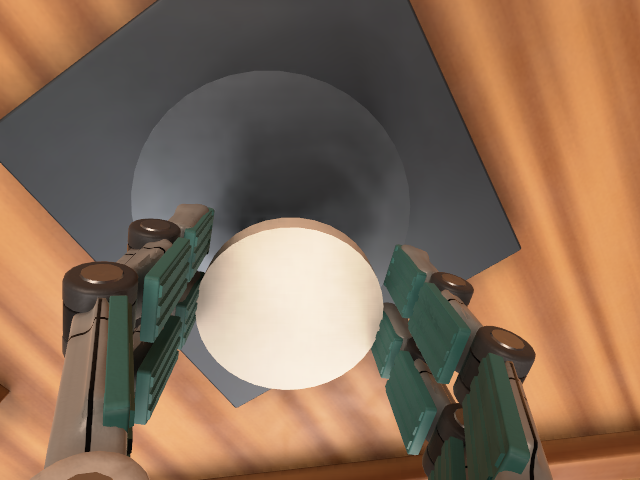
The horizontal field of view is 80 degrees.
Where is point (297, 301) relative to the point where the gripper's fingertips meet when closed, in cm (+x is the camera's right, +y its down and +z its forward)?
(0.0, 0.3, 0.7)

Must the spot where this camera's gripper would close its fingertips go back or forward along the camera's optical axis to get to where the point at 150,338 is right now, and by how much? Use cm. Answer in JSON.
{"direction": "back", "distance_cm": 5.0}

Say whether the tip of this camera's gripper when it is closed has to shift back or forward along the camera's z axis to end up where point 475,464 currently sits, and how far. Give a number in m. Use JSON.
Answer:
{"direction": "back", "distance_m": 0.068}

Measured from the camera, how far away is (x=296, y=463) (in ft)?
1.04

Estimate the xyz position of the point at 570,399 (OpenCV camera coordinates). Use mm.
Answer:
(204, 130, 312)

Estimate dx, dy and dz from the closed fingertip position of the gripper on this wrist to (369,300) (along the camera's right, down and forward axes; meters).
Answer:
(0.029, 0.003, 0.009)

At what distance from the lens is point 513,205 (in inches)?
9.73

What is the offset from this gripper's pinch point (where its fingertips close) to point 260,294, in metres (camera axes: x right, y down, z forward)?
(-0.015, -0.001, 0.004)

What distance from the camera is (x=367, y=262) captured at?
0.15 m

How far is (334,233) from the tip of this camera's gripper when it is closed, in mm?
29

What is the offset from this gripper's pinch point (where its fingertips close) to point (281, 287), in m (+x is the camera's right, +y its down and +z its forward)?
(-0.006, -0.003, 0.004)

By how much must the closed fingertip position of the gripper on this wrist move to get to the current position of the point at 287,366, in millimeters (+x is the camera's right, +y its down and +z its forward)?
(-5, 32, 18)

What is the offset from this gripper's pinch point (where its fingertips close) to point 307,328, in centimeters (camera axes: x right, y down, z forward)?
(0.4, 1.5, 1.1)

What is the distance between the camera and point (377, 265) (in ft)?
0.63

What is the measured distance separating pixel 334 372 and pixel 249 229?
73mm

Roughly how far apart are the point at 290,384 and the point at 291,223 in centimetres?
7.3

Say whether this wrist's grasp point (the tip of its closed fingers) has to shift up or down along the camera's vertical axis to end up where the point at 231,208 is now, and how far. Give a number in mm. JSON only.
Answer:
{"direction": "up", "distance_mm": 37}

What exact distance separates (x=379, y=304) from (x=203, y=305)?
7.1cm

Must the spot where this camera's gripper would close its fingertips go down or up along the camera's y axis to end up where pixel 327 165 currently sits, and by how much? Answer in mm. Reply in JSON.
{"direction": "up", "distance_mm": 56}

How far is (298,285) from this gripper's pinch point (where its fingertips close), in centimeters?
0.6
